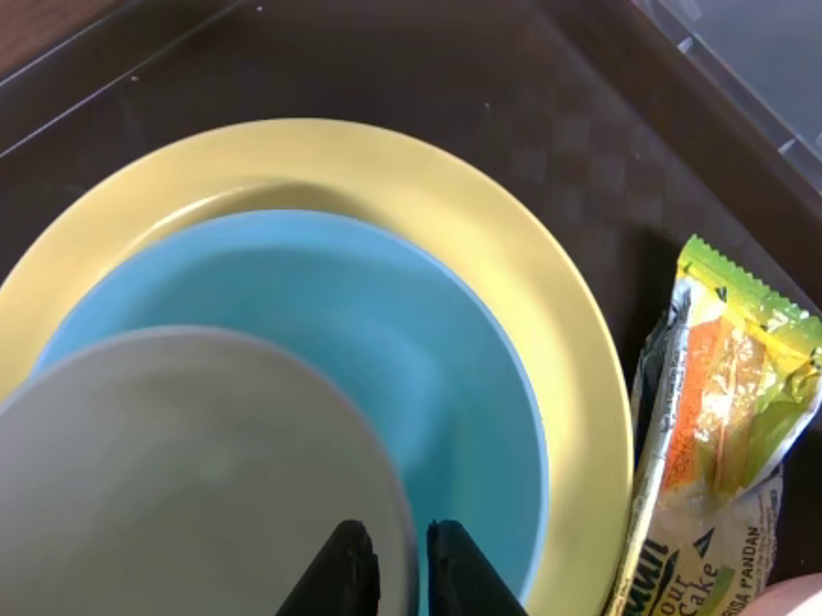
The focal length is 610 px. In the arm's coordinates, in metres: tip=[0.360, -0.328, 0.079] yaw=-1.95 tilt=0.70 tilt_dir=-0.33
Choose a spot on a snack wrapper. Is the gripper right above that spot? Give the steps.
Snack wrapper: pixel (744, 358)
Going straight down, the gripper lands at: (400, 525)
Error right in the picture ≈ 0.093 m
Error up in the picture ≈ 0.045 m
Picture right, in the arm's axes = (cos(yaw), sin(yaw)) = (cos(-1.95), sin(-1.95)) = (-0.370, -0.929)
Picture up, in the arm's axes = (-sin(yaw), cos(yaw)) = (0.929, -0.370)
Move = error right * picture right + error up * picture up = 0.093 * (-0.370, -0.929) + 0.045 * (0.929, -0.370) = (0.007, -0.103) m
Goal = tip + move = (0.360, -0.328) + (0.007, -0.103) = (0.367, -0.431) m
Distance to move = sqrt(0.007^2 + (-0.103)^2) = 0.103 m
Lined up (within 0.02 m)? 0.103 >= 0.02, so no
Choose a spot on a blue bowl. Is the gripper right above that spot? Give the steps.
Blue bowl: pixel (298, 278)
Going straight down, the gripper lands at: (400, 525)
Error right in the picture ≈ -0.024 m
Error up in the picture ≈ 0.061 m
Picture right, in the arm's axes = (cos(yaw), sin(yaw)) = (cos(-1.95), sin(-1.95)) = (-0.370, -0.929)
Picture up, in the arm's axes = (-sin(yaw), cos(yaw)) = (0.929, -0.370)
Move = error right * picture right + error up * picture up = -0.024 * (-0.370, -0.929) + 0.061 * (0.929, -0.370) = (0.066, 0.000) m
Goal = tip + move = (0.360, -0.328) + (0.066, 0.000) = (0.426, -0.328) m
Distance to move = sqrt(0.066^2 + 0.000^2) = 0.066 m
Lined up (within 0.02 m)? 0.066 >= 0.02, so no
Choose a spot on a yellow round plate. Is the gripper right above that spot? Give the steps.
Yellow round plate: pixel (360, 171)
Going straight down, the gripper lands at: (400, 525)
Error right in the picture ≈ -0.012 m
Error up in the picture ≈ 0.102 m
Picture right, in the arm's axes = (cos(yaw), sin(yaw)) = (cos(-1.95), sin(-1.95)) = (-0.370, -0.929)
Picture up, in the arm's axes = (-sin(yaw), cos(yaw)) = (0.929, -0.370)
Move = error right * picture right + error up * picture up = -0.012 * (-0.370, -0.929) + 0.102 * (0.929, -0.370) = (0.099, -0.027) m
Goal = tip + move = (0.360, -0.328) + (0.099, -0.027) = (0.459, -0.355) m
Distance to move = sqrt(0.099^2 + (-0.027)^2) = 0.103 m
Lined up (within 0.02 m)? 0.103 >= 0.02, so no
